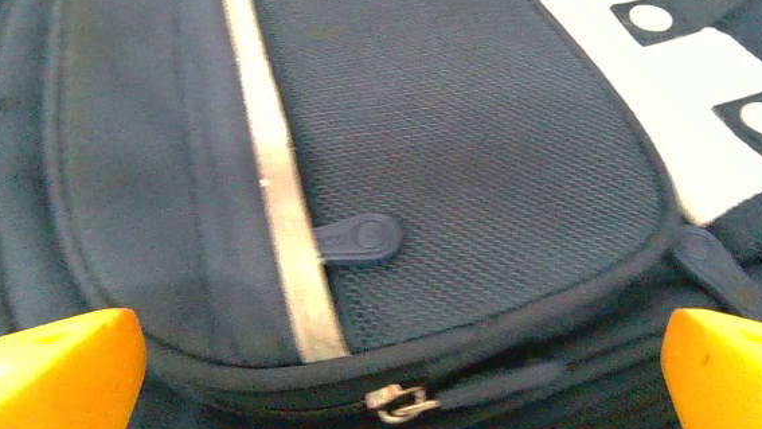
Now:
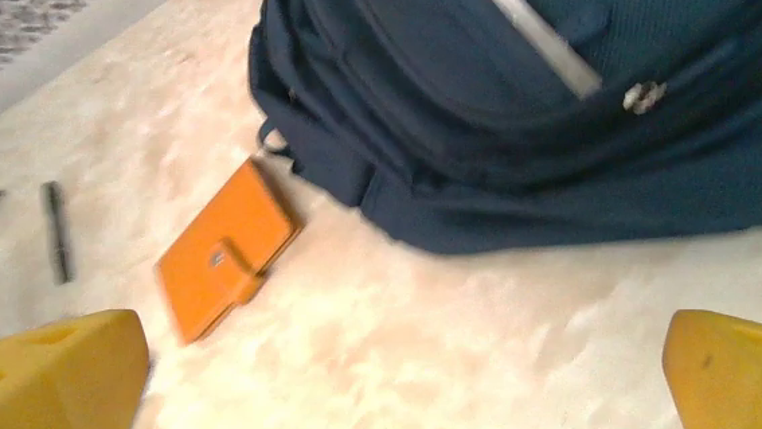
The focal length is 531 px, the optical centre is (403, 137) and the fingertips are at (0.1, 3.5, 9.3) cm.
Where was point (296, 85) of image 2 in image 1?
out of view
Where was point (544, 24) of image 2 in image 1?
[303, 213]
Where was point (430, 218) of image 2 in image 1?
out of view
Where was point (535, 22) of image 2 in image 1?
[292, 201]
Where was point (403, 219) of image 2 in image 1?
out of view
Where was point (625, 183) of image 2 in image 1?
out of view
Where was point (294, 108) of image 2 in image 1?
out of view
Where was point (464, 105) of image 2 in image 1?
[108, 299]
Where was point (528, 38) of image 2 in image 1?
[270, 222]
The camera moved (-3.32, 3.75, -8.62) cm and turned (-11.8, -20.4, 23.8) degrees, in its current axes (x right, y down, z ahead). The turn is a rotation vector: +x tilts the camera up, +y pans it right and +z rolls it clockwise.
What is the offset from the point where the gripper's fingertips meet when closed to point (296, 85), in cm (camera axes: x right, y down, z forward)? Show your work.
Match in image 1: out of view, so can't triangulate
Depth: about 28.5 cm
Right of the camera = (x - centre x) * depth / focal length = (296 - 403) * 28.5 / 531 = -5.7 cm
Down from the camera = (y - centre y) * depth / focal length = (85 - 137) * 28.5 / 531 = -2.8 cm
From the fingertips = (right, down, depth) - fingertips = (-5.7, -2.8, 28.5) - (0.1, 3.5, 9.3) = (-5.8, -6.3, 19.2) cm
If I closed now, would that point be between the fingertips? no
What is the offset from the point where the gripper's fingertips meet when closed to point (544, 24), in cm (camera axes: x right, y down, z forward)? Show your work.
Match in image 1: (303, 213)
Lens distortion: small
With the camera's turn undone = (303, 213) rotated by (11.8, 20.4, -23.8) degrees = (506, 100)
Parallax in y = 100 - 24 = 76 px
Pixels from centre = 100 - 137 = -37 px
Depth = (focal length * move down - pixels from centre * move ahead) / parallax = (531 * 3.75 - (-37) * (-8.62)) / 76 = (1991.25 - 318.94) / 76 = 1672.31 / 76 = 22.0 cm
Right of the camera = (x - centre x) * depth / focal length = (544 - 403) * 22.0 / 531 = 5.8 cm
Down from the camera = (y - centre y) * depth / focal length = (24 - 137) * 22.0 / 531 = -4.7 cm
From the fingertips = (right, down, depth) - fingertips = (5.8, -4.7, 22.0) - (0.1, 3.5, 9.3) = (5.7, -8.2, 12.7) cm
If I closed now, would that point be between the fingertips? no
